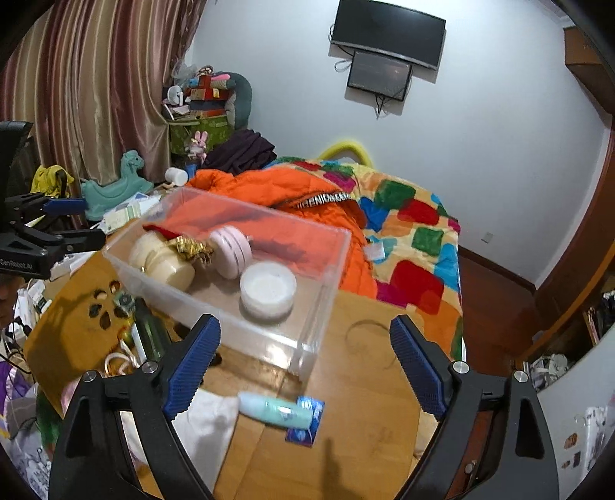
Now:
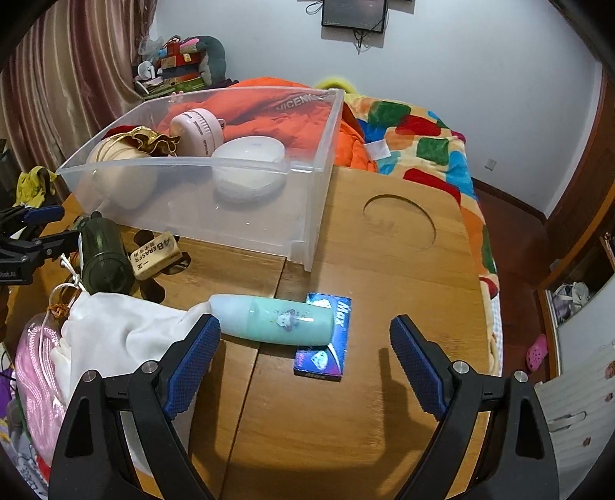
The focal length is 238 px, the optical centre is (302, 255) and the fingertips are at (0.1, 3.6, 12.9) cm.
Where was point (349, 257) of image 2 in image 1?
[330, 370]
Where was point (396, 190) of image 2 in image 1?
[376, 316]
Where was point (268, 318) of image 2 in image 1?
[275, 411]
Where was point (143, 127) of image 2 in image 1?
[184, 238]
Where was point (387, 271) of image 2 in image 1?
[353, 384]
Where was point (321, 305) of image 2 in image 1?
[306, 406]
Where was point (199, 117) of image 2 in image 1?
[232, 239]
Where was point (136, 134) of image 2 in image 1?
[179, 245]
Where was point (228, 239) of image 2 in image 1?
[251, 352]
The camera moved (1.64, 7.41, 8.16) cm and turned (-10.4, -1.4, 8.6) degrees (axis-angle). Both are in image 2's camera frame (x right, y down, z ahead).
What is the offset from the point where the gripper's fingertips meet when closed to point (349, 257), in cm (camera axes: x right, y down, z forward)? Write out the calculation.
Match in image 1: (330, 370)
Lens distortion: too large to triangulate
Depth by eye ≈ 16.9 cm
Right of the camera = (x - centre x) × depth / focal length = (349 - 302) × 16.9 / 238 = 3.3 cm
Down from the camera = (y - centre y) × depth / focal length = (257 - 255) × 16.9 / 238 = 0.1 cm
Offset = (right, down, depth) - fingertips = (3.3, 0.1, 16.9) - (0.1, 3.6, 12.9) = (3.2, -3.5, 4.0) cm
Would closing now pinch that exact spot? no
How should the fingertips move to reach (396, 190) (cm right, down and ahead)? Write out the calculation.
Match in image 1: (376, 316)
Lens distortion: too large to triangulate
Depth by eye ≈ 22.0 cm
Right of the camera ≈ 9.5 cm
Down from the camera ≈ -6.6 cm
Offset = (right, down, depth) - fingertips = (9.5, -6.6, 22.0) - (0.1, 3.6, 12.9) = (9.4, -10.2, 9.1) cm
Would closing now pinch that exact spot? no
